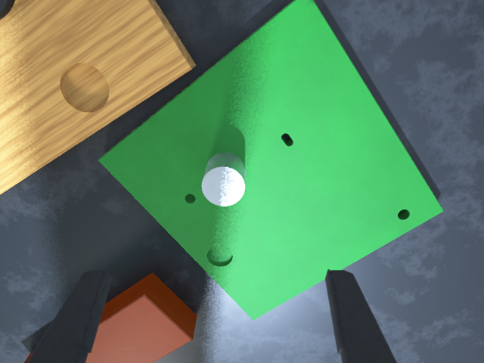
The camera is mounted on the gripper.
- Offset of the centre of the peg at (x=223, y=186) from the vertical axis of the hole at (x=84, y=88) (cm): 10 centimetres
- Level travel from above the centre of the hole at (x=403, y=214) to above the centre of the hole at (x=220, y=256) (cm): 13 centimetres
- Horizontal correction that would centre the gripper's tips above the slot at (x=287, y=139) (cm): 4 centimetres
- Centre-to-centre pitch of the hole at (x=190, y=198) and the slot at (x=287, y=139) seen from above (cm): 7 centimetres
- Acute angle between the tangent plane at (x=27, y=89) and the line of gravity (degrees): 90°
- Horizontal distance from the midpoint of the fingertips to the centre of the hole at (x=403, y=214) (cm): 12 centimetres
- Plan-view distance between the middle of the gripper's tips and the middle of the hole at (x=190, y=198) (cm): 4 centimetres
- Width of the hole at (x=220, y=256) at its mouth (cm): 2 centimetres
